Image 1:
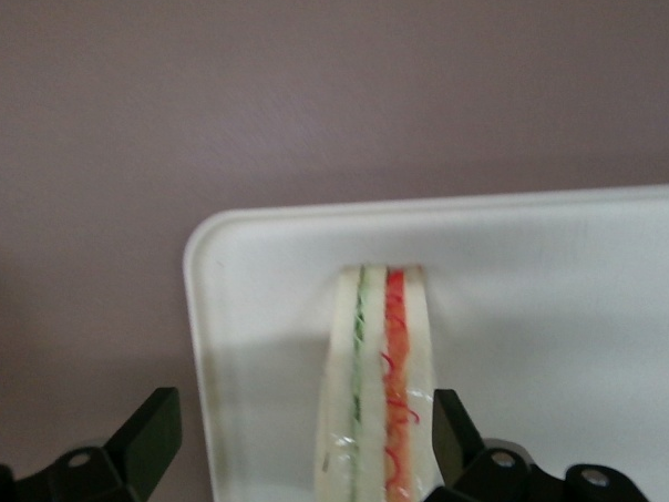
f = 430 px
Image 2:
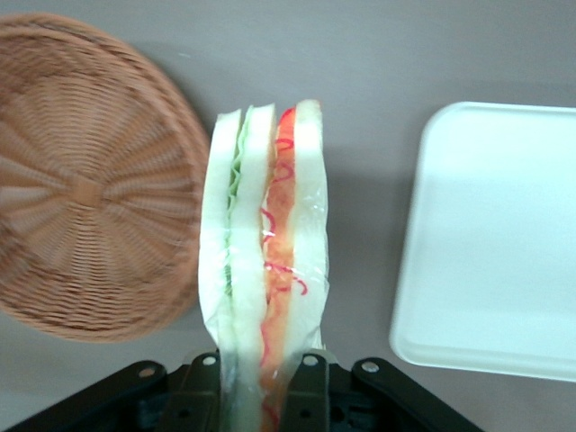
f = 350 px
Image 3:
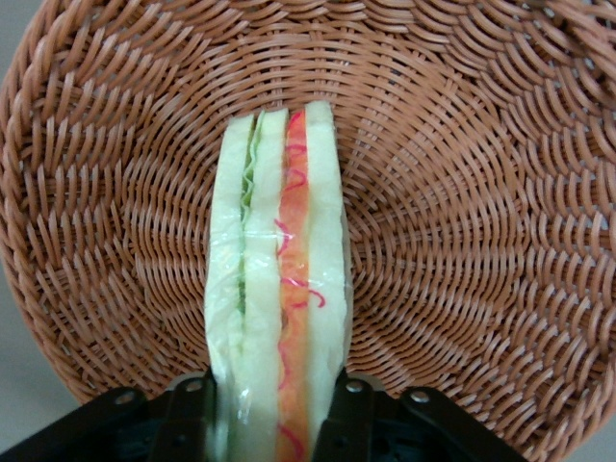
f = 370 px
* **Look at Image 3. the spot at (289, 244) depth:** 13.6 centimeters.
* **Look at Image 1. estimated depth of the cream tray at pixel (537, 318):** 25.6 centimeters.
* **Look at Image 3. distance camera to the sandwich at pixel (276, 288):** 13.1 centimeters.
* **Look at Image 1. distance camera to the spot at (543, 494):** 9.7 centimeters.
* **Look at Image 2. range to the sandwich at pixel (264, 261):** 12.5 centimeters.
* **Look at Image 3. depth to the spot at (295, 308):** 12.9 centimeters.
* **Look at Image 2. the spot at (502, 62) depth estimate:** 29.4 centimeters.
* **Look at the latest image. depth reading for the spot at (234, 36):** 17.3 centimeters.
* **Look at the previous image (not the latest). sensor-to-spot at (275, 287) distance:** 12.2 centimeters.
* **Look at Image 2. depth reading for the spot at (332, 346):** 38.5 centimeters.
